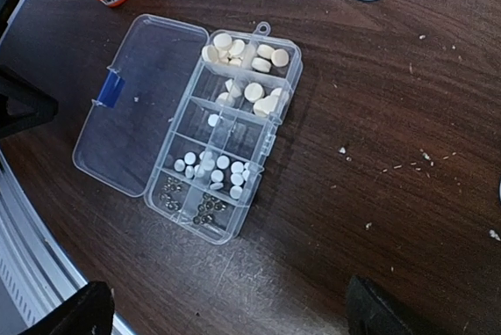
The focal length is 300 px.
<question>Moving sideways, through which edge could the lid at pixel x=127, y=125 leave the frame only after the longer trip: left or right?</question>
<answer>Right.</answer>
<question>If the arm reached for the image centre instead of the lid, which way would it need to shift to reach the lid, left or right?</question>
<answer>Left.</answer>
